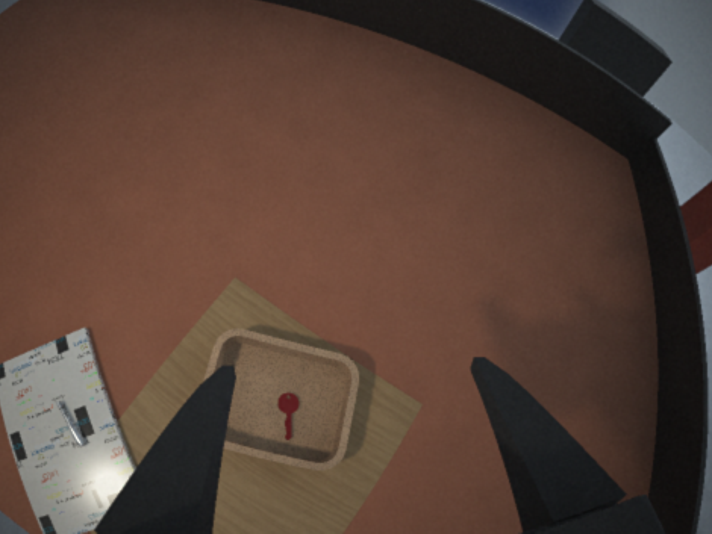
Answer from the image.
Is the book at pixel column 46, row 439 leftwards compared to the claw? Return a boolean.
True
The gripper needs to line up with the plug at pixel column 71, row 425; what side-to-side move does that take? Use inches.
11.5 in to the left.
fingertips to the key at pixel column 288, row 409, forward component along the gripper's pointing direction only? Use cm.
16.7 cm.
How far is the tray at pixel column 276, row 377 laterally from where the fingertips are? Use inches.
2.6 in to the left.
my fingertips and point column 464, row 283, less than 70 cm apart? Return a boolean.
True
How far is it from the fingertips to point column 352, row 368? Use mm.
273 mm.
